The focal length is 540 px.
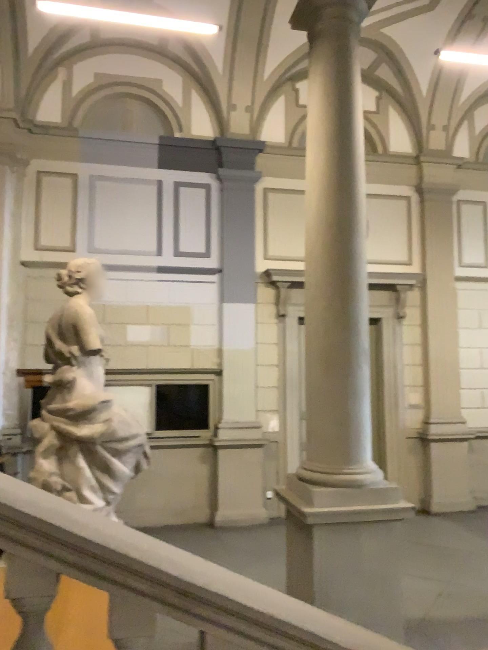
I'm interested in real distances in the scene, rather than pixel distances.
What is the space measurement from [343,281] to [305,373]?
809 mm

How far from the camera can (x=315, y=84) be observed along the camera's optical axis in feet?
15.4

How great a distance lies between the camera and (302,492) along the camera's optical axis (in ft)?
13.7

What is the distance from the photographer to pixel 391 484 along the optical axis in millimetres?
4250

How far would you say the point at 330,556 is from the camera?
412cm

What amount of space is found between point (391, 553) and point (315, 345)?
67.0 inches

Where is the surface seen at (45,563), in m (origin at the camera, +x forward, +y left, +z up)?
(1.48, 0.54, -0.65)

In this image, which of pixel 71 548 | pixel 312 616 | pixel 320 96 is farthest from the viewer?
pixel 320 96

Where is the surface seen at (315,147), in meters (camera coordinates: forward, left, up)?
(4.64, -0.60, 1.50)

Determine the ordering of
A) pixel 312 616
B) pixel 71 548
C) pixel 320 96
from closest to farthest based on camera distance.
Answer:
pixel 71 548
pixel 312 616
pixel 320 96

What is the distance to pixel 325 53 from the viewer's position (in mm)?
4617

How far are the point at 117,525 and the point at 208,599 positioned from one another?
35 cm

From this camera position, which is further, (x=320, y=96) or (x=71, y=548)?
(x=320, y=96)

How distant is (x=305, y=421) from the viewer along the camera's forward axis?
14.5 feet

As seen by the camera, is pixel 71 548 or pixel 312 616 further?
pixel 312 616

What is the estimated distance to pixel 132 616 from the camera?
5.12 ft

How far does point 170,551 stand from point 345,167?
146 inches

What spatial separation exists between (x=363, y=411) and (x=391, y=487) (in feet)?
2.02

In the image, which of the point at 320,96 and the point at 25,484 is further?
the point at 320,96

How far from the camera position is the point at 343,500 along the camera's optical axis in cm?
412

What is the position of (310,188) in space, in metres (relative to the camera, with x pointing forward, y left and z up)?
(4.60, -0.55, 1.14)

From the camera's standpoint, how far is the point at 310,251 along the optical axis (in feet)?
14.8

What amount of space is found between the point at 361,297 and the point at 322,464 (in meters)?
1.39
